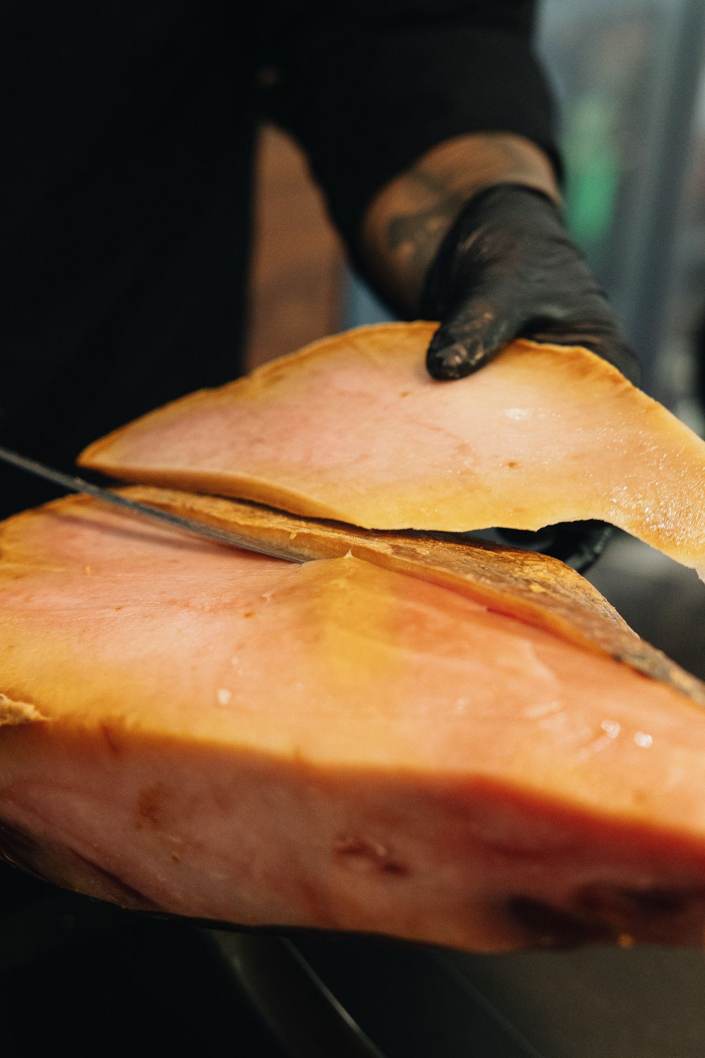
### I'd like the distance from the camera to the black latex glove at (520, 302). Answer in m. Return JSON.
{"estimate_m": 0.490}

